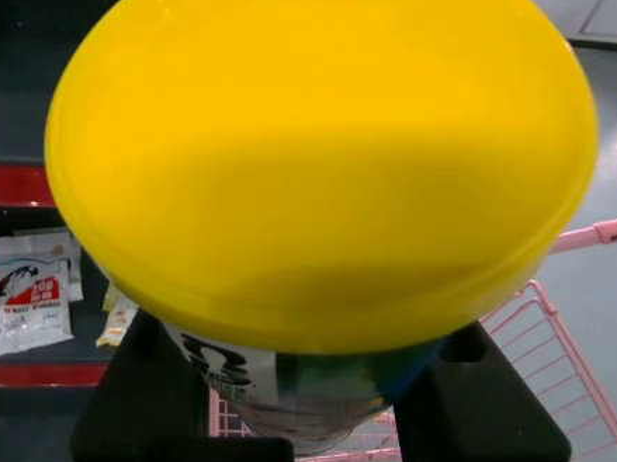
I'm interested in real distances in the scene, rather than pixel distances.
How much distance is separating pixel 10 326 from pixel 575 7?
3871 mm

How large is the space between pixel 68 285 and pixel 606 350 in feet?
5.035

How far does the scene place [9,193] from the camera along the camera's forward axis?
405 mm

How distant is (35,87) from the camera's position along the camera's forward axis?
50.1cm

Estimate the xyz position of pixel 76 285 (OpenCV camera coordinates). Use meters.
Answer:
(-0.391, 0.093, 0.742)

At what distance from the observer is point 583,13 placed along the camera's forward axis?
342.3 centimetres

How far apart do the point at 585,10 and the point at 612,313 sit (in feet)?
8.735

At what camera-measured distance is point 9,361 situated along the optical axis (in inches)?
26.33

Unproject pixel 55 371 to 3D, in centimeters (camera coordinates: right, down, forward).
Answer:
(-39.6, 22.1, 68.3)

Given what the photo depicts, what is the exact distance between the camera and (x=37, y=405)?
95.8 cm

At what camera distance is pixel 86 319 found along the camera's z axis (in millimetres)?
729

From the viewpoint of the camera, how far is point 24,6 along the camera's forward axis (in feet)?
1.866

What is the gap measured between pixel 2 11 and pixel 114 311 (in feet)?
1.491

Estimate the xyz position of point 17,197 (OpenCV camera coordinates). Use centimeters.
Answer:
(-27.2, -3.2, 40.7)

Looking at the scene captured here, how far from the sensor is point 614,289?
1.673 m

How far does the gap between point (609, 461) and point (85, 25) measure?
151.3cm

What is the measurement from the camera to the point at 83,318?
0.730 meters
